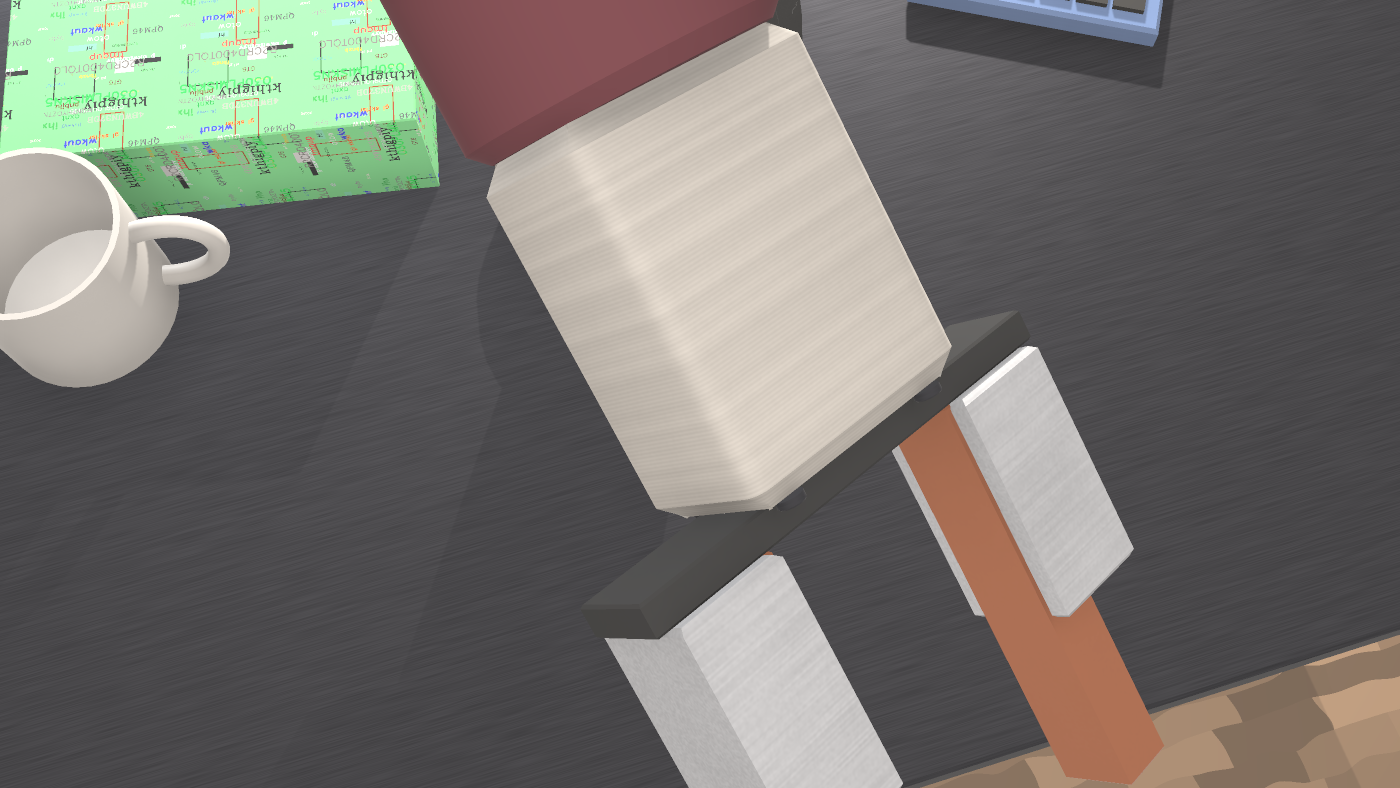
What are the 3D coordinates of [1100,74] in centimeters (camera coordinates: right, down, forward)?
(20.8, -16.6, 75.6)

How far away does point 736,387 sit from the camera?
0.212 metres

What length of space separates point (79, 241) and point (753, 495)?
606 mm

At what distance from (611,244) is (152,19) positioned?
577 millimetres

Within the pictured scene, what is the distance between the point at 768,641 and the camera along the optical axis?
21.4cm

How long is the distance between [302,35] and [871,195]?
1.745ft

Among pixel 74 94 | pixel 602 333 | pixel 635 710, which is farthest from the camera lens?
pixel 74 94

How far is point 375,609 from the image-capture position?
2.147ft

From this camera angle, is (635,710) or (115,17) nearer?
(635,710)

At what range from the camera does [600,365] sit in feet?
0.737

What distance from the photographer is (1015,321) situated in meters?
0.256

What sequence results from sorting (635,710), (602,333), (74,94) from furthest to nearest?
(74,94) > (635,710) > (602,333)

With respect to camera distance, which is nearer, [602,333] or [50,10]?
[602,333]

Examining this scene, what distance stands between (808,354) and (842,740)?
0.192 feet

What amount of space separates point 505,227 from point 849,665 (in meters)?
0.453

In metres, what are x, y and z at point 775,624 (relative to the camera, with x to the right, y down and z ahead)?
(0.011, 0.034, 0.215)

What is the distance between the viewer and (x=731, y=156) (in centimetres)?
21.7

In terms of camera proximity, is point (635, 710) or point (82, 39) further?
point (82, 39)

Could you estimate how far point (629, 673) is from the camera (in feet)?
0.737

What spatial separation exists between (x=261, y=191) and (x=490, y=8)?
1.826 feet

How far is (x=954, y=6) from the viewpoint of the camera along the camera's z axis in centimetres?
76.7

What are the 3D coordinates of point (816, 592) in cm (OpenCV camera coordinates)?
(5.2, 8.9, 65.5)

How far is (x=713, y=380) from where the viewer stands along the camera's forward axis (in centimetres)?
21.0
